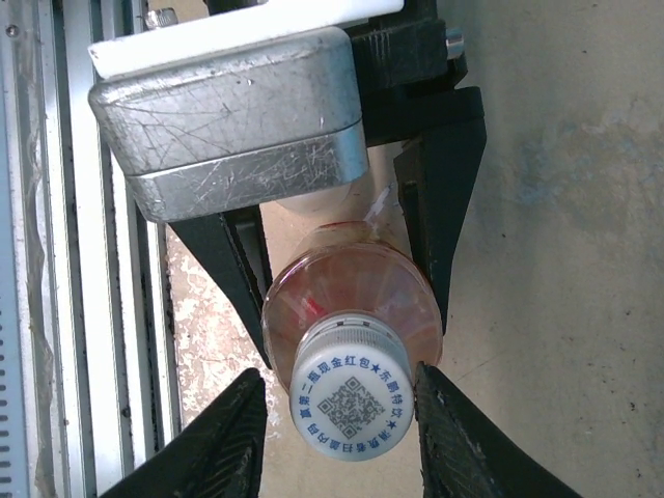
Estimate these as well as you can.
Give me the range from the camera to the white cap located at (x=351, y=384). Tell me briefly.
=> 9.3 centimetres from the camera.
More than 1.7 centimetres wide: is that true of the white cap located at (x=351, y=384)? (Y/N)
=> Y.
